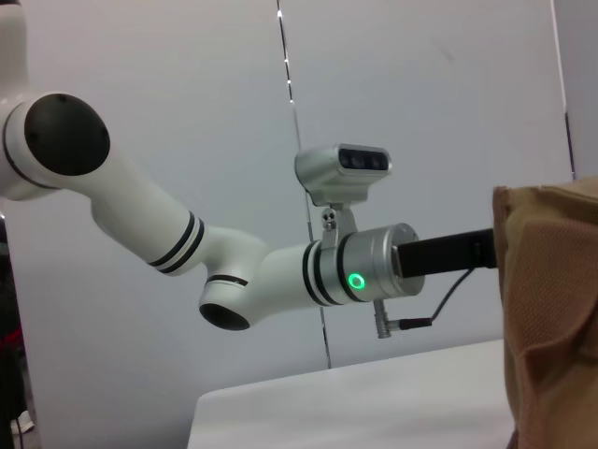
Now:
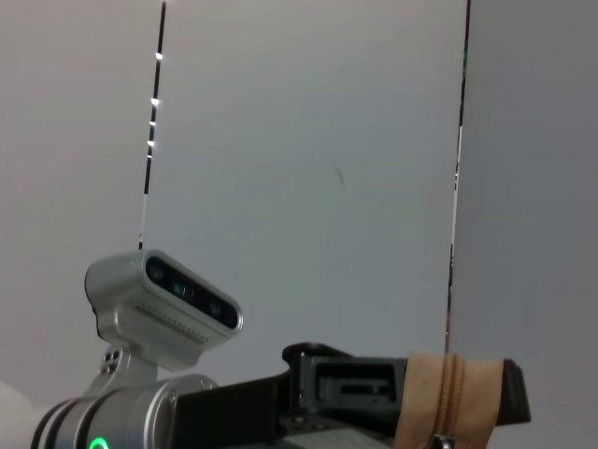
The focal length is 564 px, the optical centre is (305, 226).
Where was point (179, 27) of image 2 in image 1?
out of view
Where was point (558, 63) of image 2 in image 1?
out of view
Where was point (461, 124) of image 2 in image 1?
out of view
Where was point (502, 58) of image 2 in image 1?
out of view
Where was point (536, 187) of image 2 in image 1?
out of view
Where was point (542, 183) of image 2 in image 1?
out of view
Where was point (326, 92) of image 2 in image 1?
out of view
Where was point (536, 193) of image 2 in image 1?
out of view
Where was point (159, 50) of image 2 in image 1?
out of view
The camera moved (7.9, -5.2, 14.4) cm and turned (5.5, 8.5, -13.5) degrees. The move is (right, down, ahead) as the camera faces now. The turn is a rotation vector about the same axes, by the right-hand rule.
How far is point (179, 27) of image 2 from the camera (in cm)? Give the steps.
Match in image 1: out of view, so can't triangulate
Depth ≈ 69.7 cm
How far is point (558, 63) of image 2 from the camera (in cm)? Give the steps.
Match in image 1: out of view, so can't triangulate
Depth ≈ 71.6 cm
